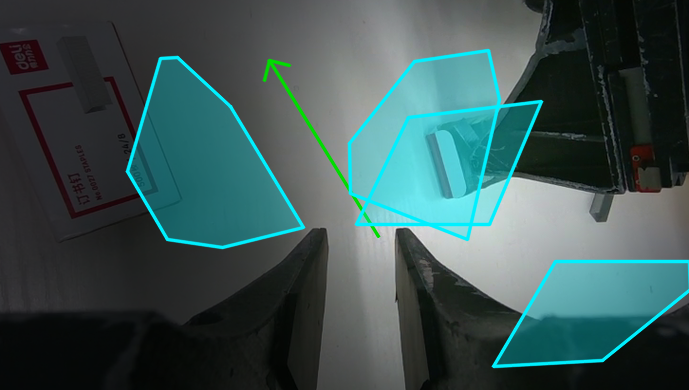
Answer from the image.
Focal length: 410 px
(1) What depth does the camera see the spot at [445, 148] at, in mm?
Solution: Roughly 221 millimeters
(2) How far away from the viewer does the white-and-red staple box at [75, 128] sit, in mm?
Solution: Roughly 137 millimeters
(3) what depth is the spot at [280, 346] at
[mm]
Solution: Roughly 67 millimeters
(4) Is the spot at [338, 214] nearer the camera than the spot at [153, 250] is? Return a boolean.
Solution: False
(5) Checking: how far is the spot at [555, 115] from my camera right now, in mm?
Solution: Roughly 169 millimeters
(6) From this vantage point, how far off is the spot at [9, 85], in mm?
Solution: Roughly 130 millimeters
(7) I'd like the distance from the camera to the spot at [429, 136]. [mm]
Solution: Roughly 229 millimeters
